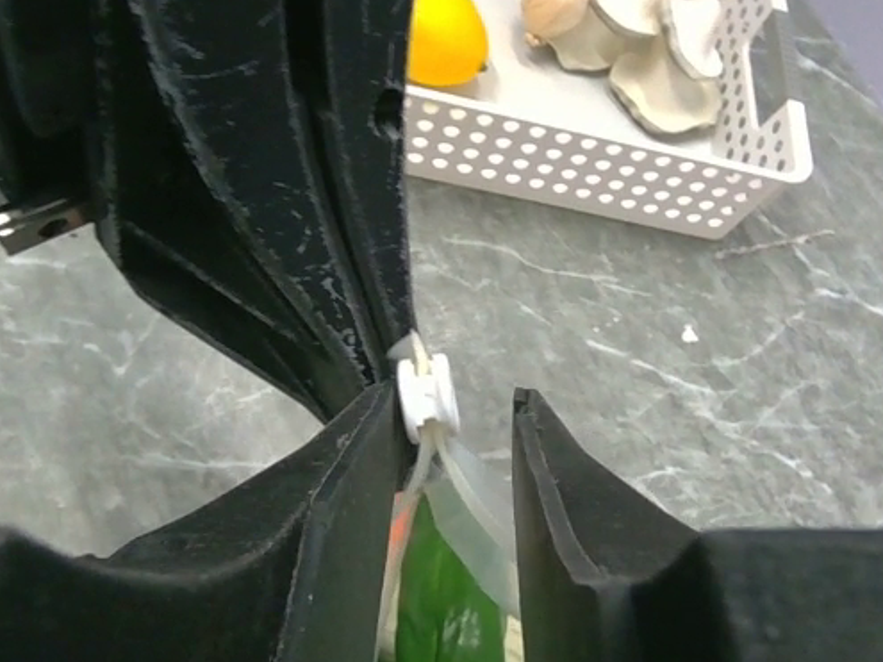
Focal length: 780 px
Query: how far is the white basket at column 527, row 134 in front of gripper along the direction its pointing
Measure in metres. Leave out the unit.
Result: 0.263
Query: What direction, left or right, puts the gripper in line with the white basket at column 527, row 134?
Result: right
